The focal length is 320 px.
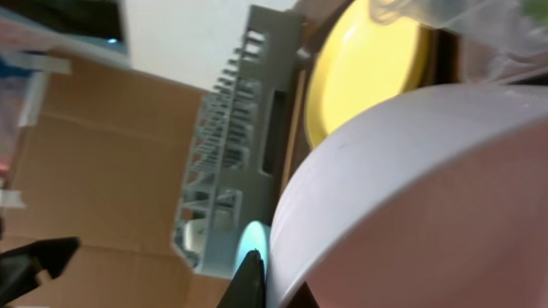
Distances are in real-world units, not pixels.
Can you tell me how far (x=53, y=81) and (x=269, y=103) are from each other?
2.851 feet

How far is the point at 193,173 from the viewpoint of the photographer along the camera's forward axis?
3.099 feet

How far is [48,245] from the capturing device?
1.576 feet

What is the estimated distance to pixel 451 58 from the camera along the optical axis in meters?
0.24

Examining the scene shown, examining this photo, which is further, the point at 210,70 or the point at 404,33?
the point at 210,70

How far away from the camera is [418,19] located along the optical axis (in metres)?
0.16

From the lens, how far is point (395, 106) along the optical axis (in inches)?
3.48

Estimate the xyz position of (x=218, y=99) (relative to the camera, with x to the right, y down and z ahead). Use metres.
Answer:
(-0.150, -0.147, 0.869)

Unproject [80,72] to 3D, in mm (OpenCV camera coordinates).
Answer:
(-649, -274, 1048)

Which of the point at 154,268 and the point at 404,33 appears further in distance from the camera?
the point at 154,268

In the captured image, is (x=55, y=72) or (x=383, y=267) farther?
(x=55, y=72)

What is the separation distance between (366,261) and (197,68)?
3.273 feet

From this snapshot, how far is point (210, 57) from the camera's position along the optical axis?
3.099ft

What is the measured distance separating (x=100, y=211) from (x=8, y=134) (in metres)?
0.36

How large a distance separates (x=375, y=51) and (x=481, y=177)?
246 millimetres

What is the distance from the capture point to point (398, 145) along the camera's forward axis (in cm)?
7.1

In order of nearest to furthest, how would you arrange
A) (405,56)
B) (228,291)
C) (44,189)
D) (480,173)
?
(228,291)
(480,173)
(405,56)
(44,189)

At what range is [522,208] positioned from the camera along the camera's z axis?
114 mm

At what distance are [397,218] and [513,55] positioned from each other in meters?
0.15

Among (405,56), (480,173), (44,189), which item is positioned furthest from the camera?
(44,189)

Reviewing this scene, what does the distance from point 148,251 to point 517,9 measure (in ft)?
3.60

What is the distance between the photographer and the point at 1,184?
92.8cm

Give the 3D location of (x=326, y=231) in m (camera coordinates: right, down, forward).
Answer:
(0.011, 0.016, 0.066)
